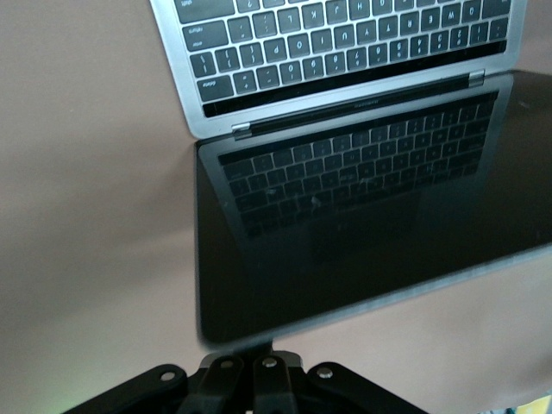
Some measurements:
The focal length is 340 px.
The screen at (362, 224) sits 15 centimeters from the camera.
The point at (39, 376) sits 35 centimeters from the camera.
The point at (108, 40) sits 24 centimeters from the camera.
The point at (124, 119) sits 26 centimeters from the camera.
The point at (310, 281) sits 12 centimeters from the camera.
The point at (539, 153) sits 17 centimeters from the camera.
